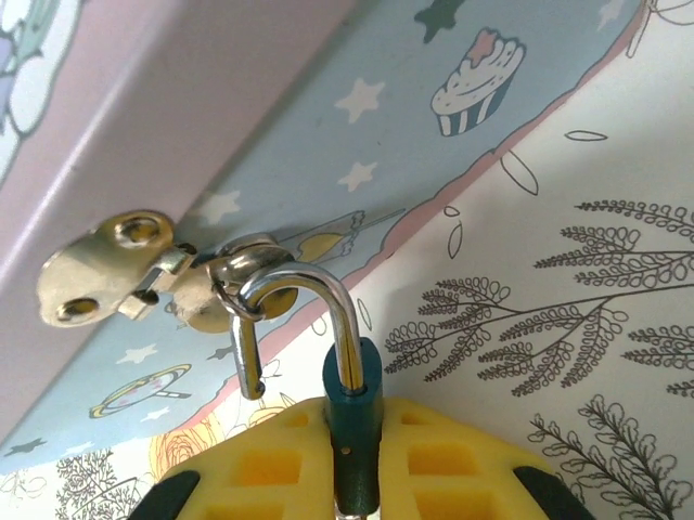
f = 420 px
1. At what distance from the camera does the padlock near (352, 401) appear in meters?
Somewhere near 0.074 m.
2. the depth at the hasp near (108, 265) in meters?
Close to 0.055 m.
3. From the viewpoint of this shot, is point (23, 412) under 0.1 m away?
yes
